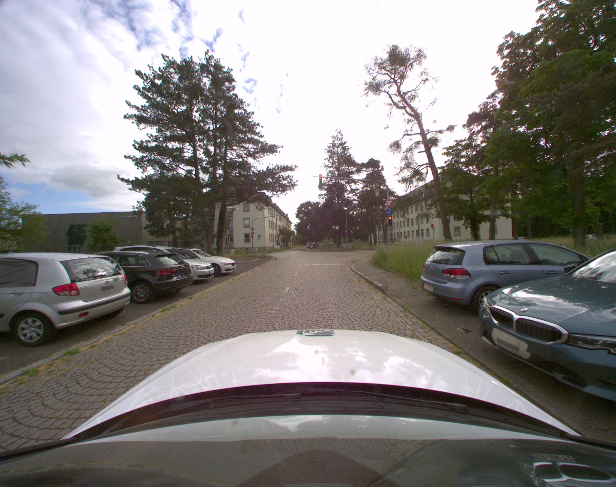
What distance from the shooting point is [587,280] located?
2.92 m

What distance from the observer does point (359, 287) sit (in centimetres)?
801

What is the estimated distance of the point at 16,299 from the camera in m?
3.79

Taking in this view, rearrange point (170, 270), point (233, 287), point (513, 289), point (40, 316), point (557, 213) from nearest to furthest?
point (513, 289) → point (40, 316) → point (170, 270) → point (233, 287) → point (557, 213)

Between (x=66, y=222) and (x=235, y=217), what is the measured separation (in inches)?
1535

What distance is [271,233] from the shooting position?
197 feet

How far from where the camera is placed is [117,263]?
5.07 meters

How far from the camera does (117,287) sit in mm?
4889

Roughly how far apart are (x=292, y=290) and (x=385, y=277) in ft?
12.8

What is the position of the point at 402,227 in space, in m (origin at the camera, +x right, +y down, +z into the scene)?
(29.18, -4.50, 74.67)

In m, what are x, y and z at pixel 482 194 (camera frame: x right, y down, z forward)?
(20.54, -5.72, 27.81)

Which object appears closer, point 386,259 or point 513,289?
point 513,289

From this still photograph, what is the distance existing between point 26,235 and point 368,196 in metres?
48.7

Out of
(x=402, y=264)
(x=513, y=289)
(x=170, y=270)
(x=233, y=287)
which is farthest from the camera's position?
(x=402, y=264)

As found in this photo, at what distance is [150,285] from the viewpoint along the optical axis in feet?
21.1

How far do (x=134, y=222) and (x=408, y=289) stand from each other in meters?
64.0

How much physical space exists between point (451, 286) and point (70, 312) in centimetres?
705

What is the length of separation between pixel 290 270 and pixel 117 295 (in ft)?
28.3

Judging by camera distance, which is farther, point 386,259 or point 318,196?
point 318,196

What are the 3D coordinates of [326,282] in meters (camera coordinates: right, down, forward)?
(0.54, 1.53, 8.98)

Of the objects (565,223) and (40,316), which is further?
(565,223)

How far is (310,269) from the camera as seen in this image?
1320cm

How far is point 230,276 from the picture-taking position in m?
12.0
